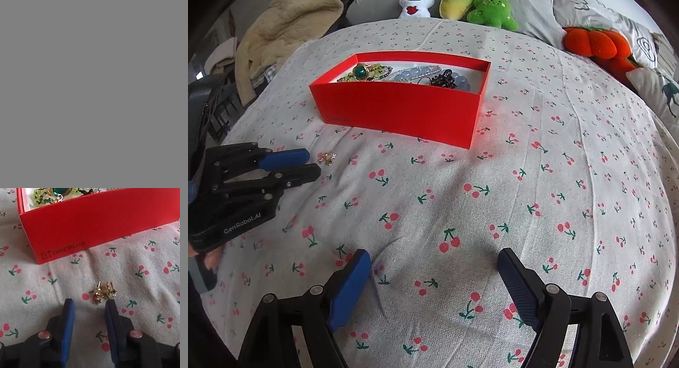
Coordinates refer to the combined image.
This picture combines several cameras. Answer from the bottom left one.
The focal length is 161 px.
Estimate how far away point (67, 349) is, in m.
0.073
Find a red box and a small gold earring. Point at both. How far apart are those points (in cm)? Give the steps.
Red box: pixel (109, 225), depth ≈ 14.0 cm
Small gold earring: pixel (104, 293), depth ≈ 12.6 cm
Difference in the image plane ≈ 5.8 cm
Depth difference = 14.0 - 12.6 = 1.4 cm
Straight-line distance = √(difference in the image plane² + depth difference²) = √(5.8² + 1.4²) = 6.0 cm
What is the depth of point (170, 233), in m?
0.160
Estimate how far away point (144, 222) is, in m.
0.155
